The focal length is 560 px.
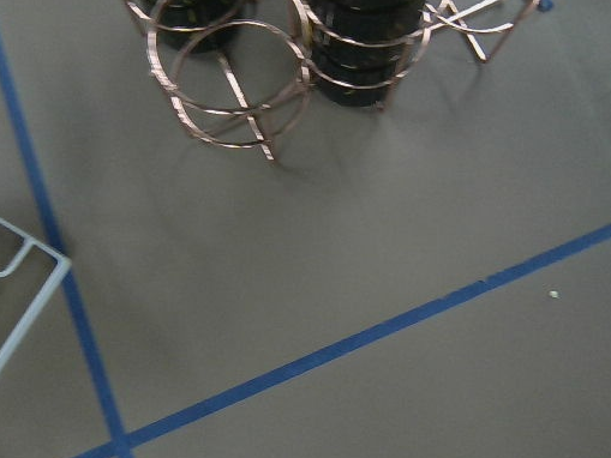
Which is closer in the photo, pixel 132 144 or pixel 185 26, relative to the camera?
pixel 185 26

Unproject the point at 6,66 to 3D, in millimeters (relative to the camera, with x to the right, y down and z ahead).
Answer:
(-218, -119, 411)

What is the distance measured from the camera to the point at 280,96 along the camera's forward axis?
0.405m

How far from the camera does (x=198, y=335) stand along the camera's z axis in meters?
0.382

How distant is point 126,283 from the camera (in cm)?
38.7

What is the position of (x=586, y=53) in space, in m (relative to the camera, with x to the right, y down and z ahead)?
(0.215, -0.135, 0.418)

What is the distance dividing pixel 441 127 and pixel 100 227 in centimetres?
25.4

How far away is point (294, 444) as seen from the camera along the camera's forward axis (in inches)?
14.61

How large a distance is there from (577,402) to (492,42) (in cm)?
26.8

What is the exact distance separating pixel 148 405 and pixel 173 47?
25.2 centimetres

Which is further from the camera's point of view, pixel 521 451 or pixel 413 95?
pixel 413 95

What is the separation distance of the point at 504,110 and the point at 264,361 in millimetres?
252

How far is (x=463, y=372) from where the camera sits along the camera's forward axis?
380 millimetres

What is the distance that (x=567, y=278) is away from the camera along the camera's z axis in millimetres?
391

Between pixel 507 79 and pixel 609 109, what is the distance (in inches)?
3.14

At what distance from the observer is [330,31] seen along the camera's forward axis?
32.1 centimetres

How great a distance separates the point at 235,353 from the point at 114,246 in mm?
112

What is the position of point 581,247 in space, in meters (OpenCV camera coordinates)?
(0.198, 0.013, 0.396)

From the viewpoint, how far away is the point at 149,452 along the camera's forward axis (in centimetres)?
36.9

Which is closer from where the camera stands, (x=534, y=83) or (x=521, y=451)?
(x=521, y=451)

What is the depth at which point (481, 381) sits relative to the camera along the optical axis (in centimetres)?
37.9
